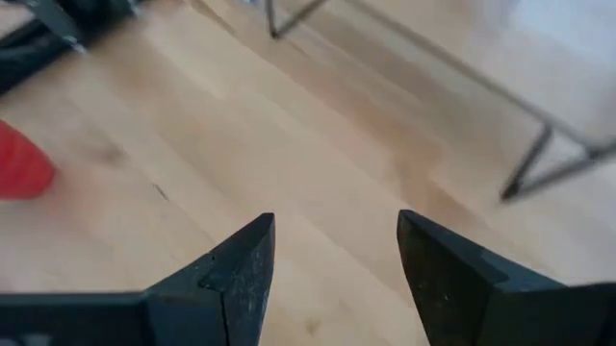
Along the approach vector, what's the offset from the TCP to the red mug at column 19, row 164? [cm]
Something like 23.1cm.
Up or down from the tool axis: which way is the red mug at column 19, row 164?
Move the gripper down.
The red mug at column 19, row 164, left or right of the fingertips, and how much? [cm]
My estimate is 33.4cm left.
